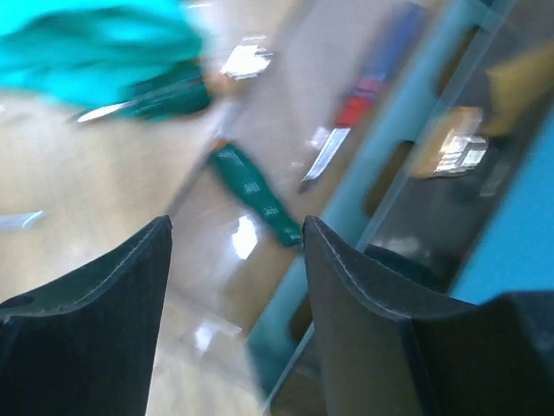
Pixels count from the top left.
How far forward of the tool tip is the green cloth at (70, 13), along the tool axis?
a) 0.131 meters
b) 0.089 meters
a

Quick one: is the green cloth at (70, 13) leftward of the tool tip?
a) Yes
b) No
a

